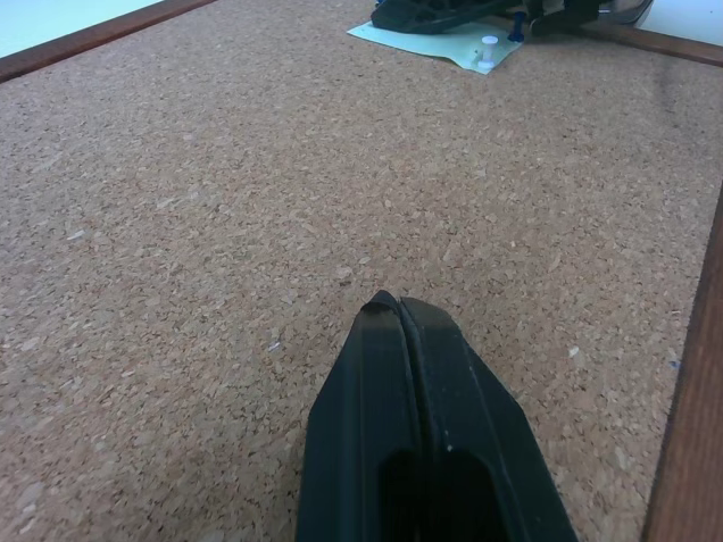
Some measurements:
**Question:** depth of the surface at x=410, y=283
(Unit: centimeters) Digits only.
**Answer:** 11.5

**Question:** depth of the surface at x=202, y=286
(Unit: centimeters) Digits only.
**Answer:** 11.3

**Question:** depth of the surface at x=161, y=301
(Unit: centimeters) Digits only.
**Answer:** 11.0

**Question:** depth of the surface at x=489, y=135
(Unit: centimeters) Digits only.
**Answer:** 16.0

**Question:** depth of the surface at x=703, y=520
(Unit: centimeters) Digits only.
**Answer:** 7.8

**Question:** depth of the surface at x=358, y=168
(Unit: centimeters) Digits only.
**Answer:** 14.6

